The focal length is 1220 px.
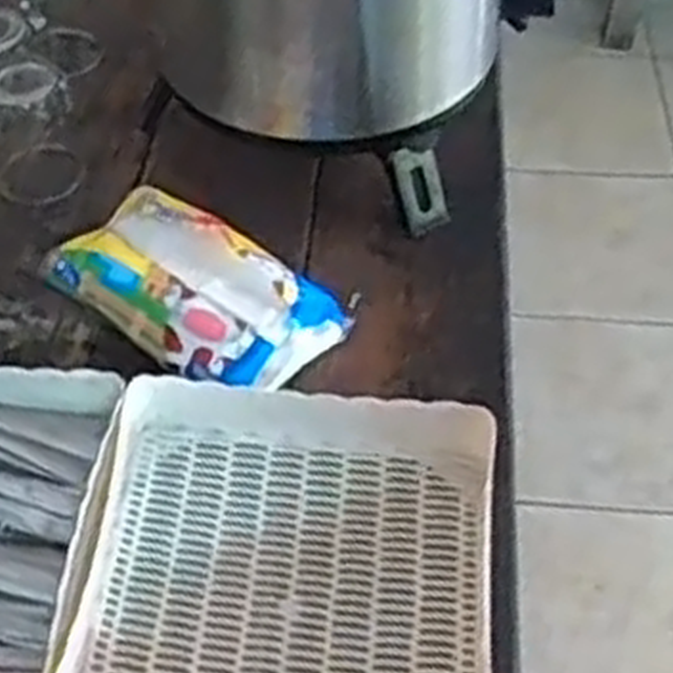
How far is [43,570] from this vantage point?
685 mm

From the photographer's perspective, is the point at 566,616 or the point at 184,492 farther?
the point at 566,616

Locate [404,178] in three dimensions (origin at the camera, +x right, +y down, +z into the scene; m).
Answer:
(0.047, -0.111, 0.860)

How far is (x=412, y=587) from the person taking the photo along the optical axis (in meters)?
0.689

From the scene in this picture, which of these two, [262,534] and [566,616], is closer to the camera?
[262,534]

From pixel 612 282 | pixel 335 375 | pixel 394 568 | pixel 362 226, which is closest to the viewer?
pixel 394 568

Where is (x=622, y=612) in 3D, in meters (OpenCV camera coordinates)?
(0.318, 0.307, 1.476)

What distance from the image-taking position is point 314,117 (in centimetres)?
79.4

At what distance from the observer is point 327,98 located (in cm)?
79.2

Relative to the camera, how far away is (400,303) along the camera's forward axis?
83.1cm

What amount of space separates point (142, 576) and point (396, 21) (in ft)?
1.252

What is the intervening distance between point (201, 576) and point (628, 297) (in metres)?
1.269

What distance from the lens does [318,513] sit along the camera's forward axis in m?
0.713

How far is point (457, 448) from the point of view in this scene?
2.377 ft

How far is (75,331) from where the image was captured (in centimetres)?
81.6

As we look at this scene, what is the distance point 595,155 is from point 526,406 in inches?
17.55

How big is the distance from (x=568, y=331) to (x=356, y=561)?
1.004 meters

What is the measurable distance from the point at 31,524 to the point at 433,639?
9.06 inches

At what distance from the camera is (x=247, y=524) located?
70.9 cm

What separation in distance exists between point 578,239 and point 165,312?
116.2 centimetres

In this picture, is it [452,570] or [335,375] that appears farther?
[335,375]

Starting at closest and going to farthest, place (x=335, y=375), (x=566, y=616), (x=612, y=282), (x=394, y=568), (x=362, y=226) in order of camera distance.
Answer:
(x=394, y=568), (x=335, y=375), (x=362, y=226), (x=566, y=616), (x=612, y=282)

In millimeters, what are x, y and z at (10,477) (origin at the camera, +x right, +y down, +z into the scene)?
(-191, 82, 710)
